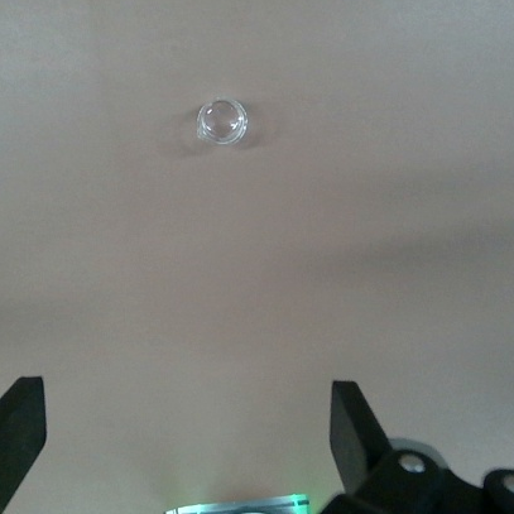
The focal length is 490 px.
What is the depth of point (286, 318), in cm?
59.2
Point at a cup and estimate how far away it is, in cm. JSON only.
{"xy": [225, 123], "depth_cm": 53.5}
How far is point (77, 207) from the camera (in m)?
0.557
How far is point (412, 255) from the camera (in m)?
0.575
